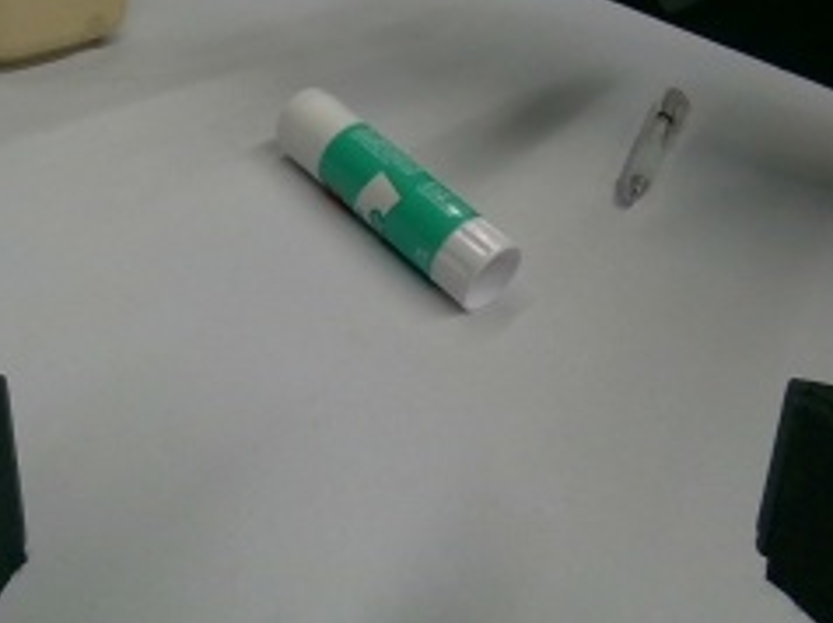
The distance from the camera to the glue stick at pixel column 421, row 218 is 23.2 centimetres.
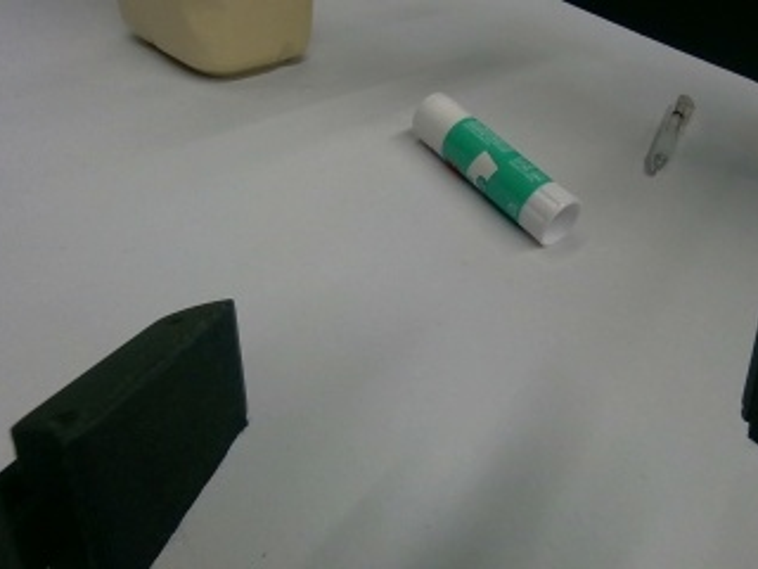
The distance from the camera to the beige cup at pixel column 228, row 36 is 25.7 centimetres.
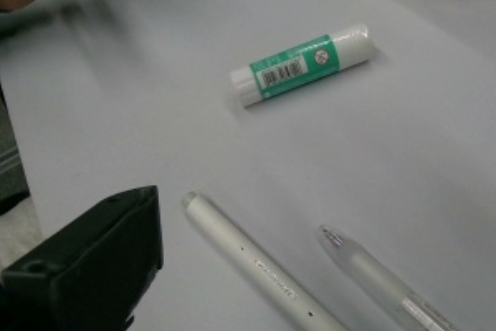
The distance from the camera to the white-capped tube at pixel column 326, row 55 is 23.7 centimetres.
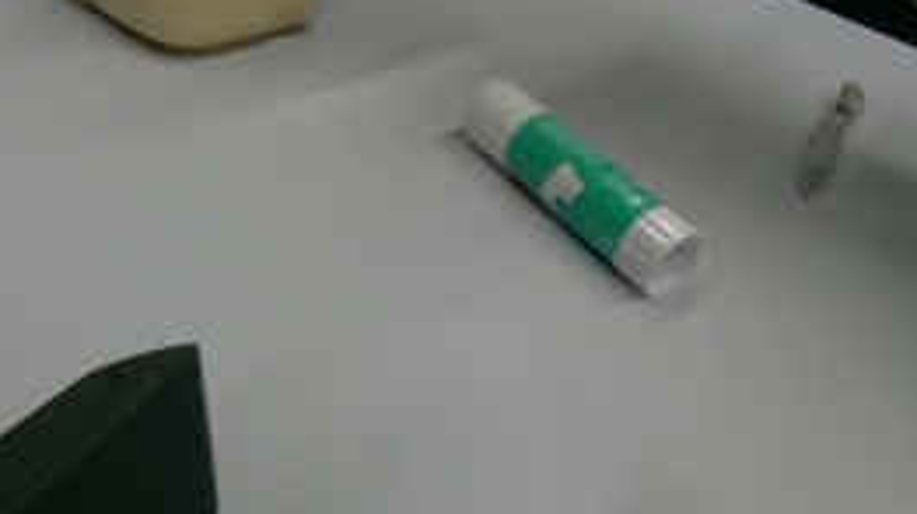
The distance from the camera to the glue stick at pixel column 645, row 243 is 23.1 centimetres.
